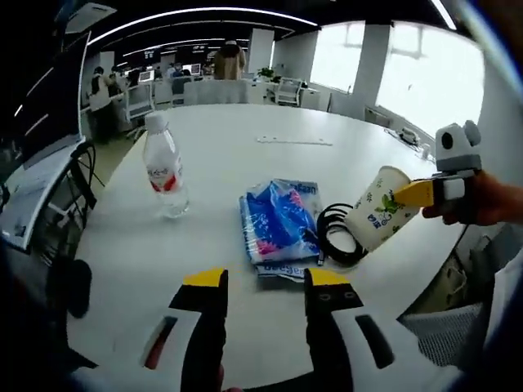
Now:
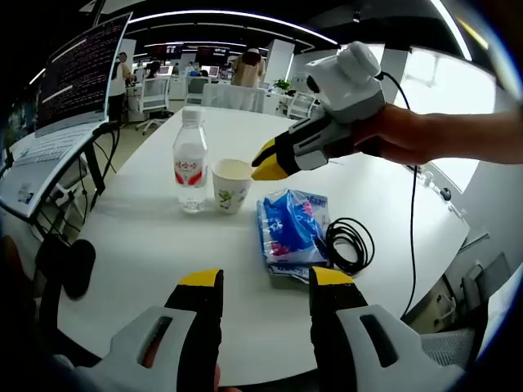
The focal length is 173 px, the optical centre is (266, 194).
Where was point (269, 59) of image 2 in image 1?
[250, 49]
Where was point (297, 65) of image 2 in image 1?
[279, 51]
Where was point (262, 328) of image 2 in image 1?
[254, 332]
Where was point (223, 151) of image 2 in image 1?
[206, 149]
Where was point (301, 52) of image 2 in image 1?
[281, 38]
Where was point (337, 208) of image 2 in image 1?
[329, 193]
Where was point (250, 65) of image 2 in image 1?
[230, 58]
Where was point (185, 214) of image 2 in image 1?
[170, 220]
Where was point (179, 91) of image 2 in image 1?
[164, 94]
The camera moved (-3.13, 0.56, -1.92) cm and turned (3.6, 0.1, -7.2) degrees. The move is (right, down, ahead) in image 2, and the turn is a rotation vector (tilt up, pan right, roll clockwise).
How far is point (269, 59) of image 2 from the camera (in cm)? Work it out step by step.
Same point in image 1: (250, 49)
Lens distortion: too large to triangulate
Estimated depth: about 440.0 cm
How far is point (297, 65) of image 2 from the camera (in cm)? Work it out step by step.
Same point in image 1: (279, 51)
Lens distortion: too large to triangulate
Estimated depth: about 477.5 cm
